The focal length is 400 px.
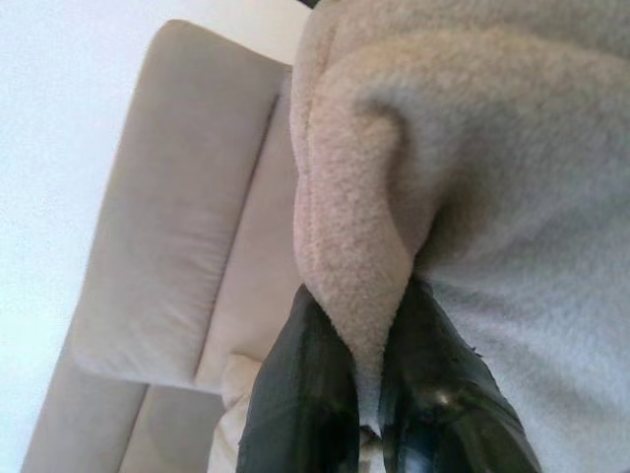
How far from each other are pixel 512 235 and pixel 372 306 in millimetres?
30

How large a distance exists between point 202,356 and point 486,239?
69.5cm

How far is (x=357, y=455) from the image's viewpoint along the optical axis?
62 millimetres

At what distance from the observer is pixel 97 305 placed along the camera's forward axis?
0.649 m

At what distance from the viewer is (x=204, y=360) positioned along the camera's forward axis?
2.289ft

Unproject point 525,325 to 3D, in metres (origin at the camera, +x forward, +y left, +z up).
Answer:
(0.084, -0.045, -0.018)

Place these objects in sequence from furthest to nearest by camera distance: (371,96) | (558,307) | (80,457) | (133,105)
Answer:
1. (80,457)
2. (133,105)
3. (558,307)
4. (371,96)

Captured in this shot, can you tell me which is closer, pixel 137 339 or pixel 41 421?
pixel 137 339

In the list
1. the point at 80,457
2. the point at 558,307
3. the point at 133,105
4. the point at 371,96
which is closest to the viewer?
the point at 371,96

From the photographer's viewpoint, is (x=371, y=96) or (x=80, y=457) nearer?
(x=371, y=96)

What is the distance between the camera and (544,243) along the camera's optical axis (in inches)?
2.82

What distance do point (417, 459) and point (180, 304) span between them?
2.173ft

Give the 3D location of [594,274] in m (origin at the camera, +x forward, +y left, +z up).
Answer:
(0.073, -0.052, -0.006)

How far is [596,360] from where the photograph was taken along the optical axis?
0.085m

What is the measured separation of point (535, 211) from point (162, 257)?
655mm

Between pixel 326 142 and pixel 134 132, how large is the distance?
0.673m

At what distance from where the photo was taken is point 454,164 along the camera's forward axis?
63 millimetres

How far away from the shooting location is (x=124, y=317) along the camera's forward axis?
25.68 inches

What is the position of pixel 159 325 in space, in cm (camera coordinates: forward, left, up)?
(66.8, 25.9, -14.0)

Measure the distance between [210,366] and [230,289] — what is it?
0.457 feet

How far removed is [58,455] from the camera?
95.8 centimetres

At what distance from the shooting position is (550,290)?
7.7 cm

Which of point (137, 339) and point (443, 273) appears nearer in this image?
point (443, 273)
